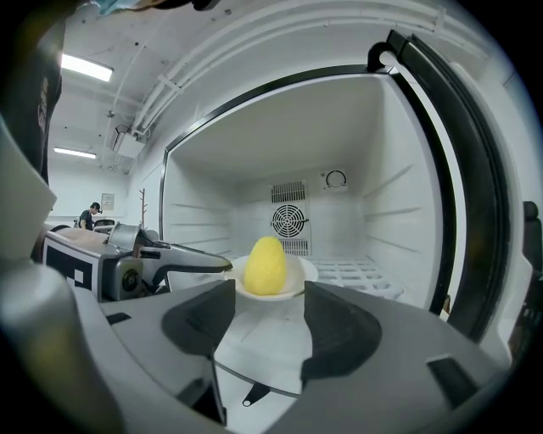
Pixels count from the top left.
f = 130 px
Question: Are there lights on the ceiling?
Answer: Yes, there are.

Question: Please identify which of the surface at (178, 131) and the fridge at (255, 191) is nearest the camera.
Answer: the fridge at (255, 191)

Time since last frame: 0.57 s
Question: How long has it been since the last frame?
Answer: It has been 0.57 seconds since the last frame.

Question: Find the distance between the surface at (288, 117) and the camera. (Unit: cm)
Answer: 14.9 centimetres

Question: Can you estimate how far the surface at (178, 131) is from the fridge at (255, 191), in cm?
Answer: 199.7 centimetres

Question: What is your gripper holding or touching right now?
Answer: My gripper seems to be holding a white dish with a rounded item in it.

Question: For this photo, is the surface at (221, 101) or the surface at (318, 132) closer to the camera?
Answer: the surface at (318, 132)

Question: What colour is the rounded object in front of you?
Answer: Yellow.

